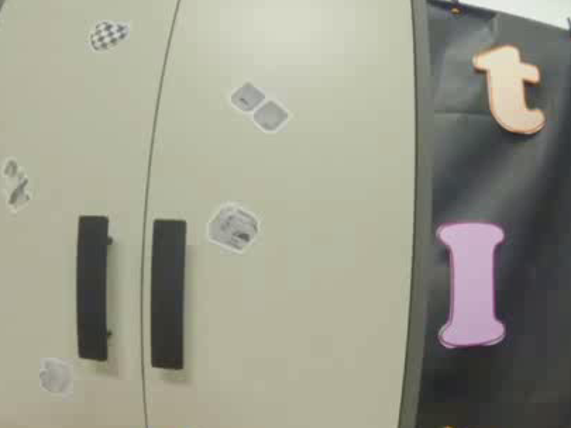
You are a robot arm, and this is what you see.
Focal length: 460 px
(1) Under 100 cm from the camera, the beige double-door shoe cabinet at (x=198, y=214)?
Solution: Yes
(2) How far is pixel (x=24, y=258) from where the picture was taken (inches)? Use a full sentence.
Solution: The depth of pixel (x=24, y=258) is 17.2 in.
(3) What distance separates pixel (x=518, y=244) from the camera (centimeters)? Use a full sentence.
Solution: Pixel (x=518, y=244) is at a depth of 91.4 cm.
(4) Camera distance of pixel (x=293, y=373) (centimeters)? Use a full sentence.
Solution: The camera sees pixel (x=293, y=373) at a depth of 42.3 cm.
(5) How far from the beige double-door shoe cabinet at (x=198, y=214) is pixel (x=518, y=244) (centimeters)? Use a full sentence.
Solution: Measured in 3D, the distance from pixel (x=518, y=244) to the beige double-door shoe cabinet at (x=198, y=214) is 75.5 cm.
